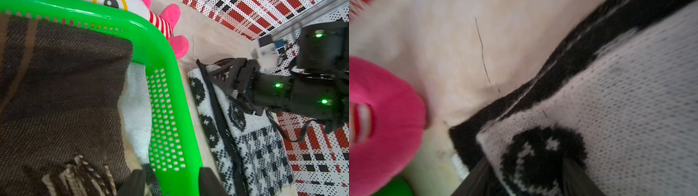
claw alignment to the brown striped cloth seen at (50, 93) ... Left 5 inches, then up 0 inches
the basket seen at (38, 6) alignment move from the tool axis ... Left 5 inches, then up 3 inches
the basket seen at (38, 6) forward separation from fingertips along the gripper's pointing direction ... 5 inches
